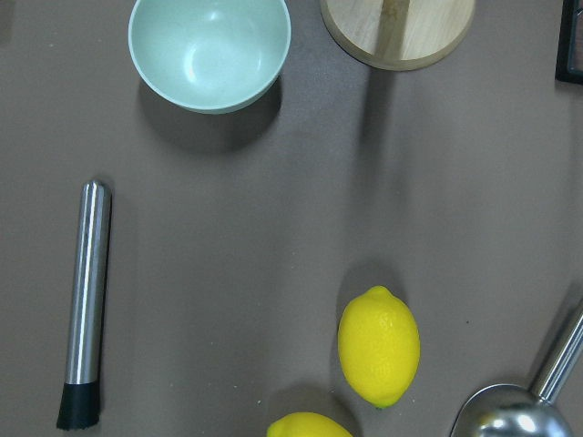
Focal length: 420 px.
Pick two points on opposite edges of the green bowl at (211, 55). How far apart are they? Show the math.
Real size ≈ 12.5 cm
Edges: (131, 56), (285, 56)
Apparent size = 285 - 131 = 154 px
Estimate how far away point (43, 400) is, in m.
0.364
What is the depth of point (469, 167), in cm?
38.9
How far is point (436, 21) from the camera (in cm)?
39.5
